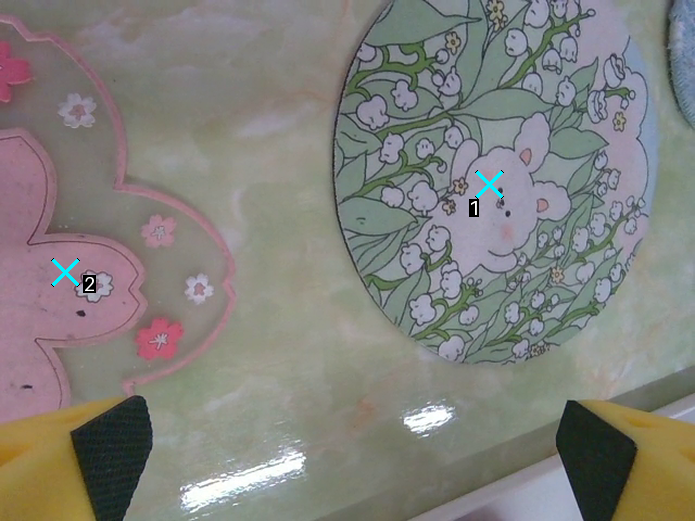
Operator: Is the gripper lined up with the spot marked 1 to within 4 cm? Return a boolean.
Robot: False
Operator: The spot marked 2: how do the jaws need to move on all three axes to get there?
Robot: To land the fingertips on the spot marked 2, translate the gripper 8.9 cm left, 0.5 cm up and 4.2 cm forward.
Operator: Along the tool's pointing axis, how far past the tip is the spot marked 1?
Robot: Moving straight along its axis, the tool tip reaches the level of the spot marked 1 after 11.0 cm.
